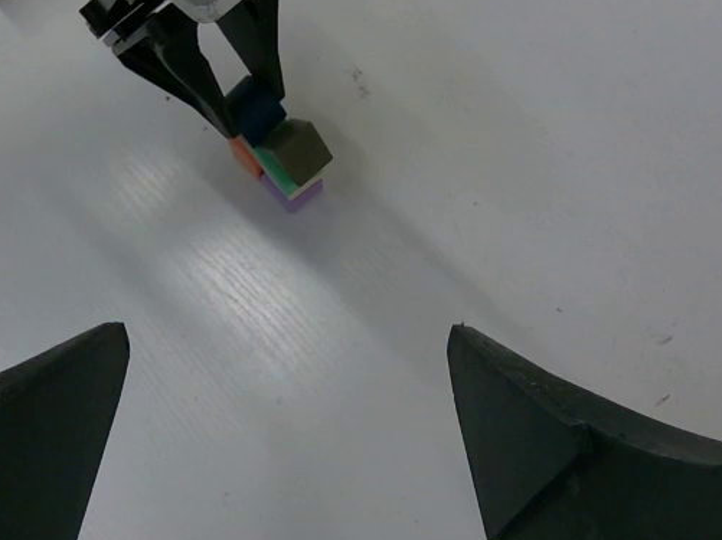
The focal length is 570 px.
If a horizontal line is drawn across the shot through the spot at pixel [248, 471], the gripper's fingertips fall above it.
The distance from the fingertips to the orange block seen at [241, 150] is 24.4 cm.
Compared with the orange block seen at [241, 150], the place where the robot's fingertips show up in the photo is lower.
